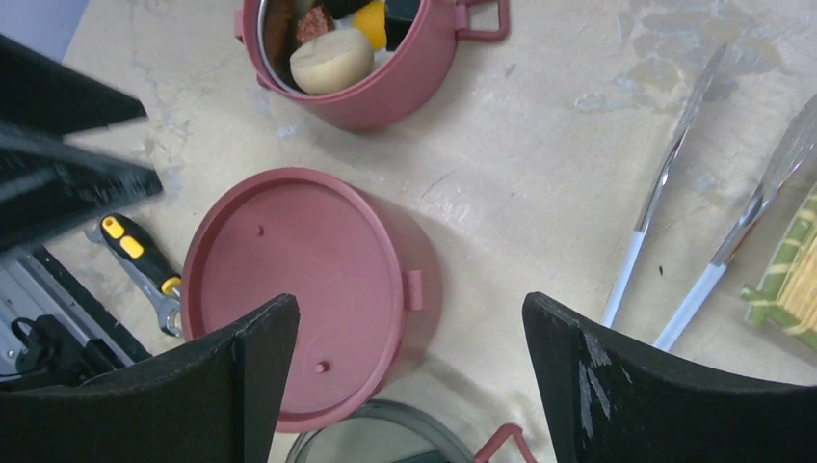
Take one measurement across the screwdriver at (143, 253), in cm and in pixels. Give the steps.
Physical size ≈ 2.7 cm
Endpoints: (134, 265), (154, 242)
Apparent size = √((154 − 134)² + (265 − 242)²) = 30 px
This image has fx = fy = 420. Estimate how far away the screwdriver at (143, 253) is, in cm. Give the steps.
Depth = focal length × physical size ÷ apparent size = 420 × 2.7 ÷ 30 = 37.8 cm
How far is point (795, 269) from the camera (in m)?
0.223
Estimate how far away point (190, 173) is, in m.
0.394
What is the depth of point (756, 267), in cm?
24.2
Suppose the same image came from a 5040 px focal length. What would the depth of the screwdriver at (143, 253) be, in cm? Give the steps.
Depth = focal length × physical size ÷ apparent size = 5040 × 2.7 ÷ 30 = 453.6 cm
